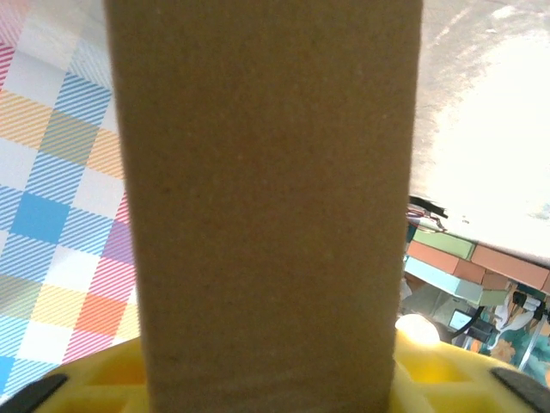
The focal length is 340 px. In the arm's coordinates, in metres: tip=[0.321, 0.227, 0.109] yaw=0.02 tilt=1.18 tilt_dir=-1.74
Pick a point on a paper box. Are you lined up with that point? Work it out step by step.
Paper box: pixel (266, 215)
Going straight down, the gripper lands: above the image
Gap right in the image ≈ -0.016 m
Gap up in the image ≈ 0.039 m, after correcting for the viewing angle (in raw pixels, the point is below the landing spot)
Image right, in the arm's axes = (cos(yaw), sin(yaw)) = (cos(0.02), sin(0.02)) = (1.000, 0.020)
Image up, in the arm's axes = (-sin(yaw), cos(yaw)) = (-0.020, 1.000)
Move = gap right · image right + gap up · image up = -0.016 · (1.000, 0.020) + 0.039 · (-0.020, 1.000) = (-0.017, 0.039) m
Target = tip + move = (0.321, 0.227) + (-0.017, 0.039) = (0.304, 0.266) m
Distance to move = √((-0.017)² + 0.039²) = 0.043 m
Lined up (within 0.02 m)? 0.043 ≥ 0.02, so no
